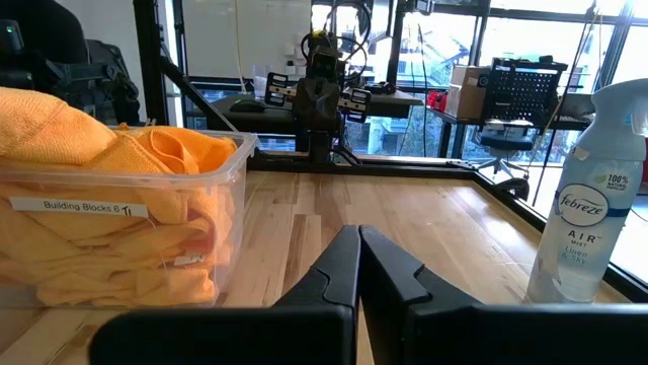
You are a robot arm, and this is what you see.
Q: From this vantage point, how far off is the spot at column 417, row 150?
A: As far as I can tell, the spot at column 417, row 150 is 331.8 centimetres from the camera.
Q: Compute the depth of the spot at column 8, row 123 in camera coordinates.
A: The scene depth at the spot at column 8, row 123 is 23.1 centimetres.
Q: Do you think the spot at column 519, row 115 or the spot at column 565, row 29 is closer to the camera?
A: Between the spot at column 519, row 115 and the spot at column 565, row 29, the one more in the foreground is the spot at column 519, row 115.
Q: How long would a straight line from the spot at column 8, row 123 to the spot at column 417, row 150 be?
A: In the real scene, the spot at column 8, row 123 and the spot at column 417, row 150 are separated by 329.2 centimetres, point to point.
